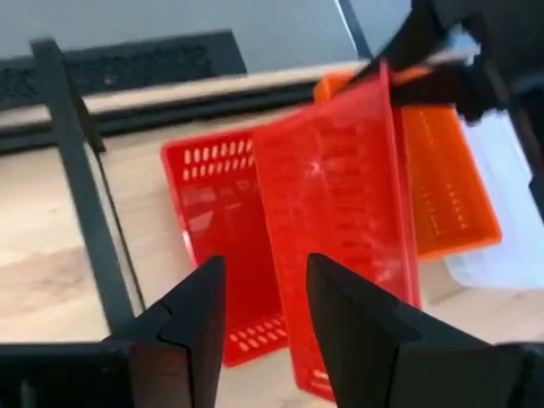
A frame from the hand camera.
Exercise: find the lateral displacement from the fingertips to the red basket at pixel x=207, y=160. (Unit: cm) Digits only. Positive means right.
-3.0
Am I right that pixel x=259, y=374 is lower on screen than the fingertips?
yes
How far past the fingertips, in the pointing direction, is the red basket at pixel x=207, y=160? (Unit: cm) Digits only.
18.7
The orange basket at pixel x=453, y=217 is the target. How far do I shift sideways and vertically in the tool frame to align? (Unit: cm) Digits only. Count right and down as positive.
+17.4, +5.6
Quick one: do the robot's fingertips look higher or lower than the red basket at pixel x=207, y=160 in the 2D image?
lower
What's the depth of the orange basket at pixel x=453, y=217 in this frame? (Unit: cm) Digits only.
30.5
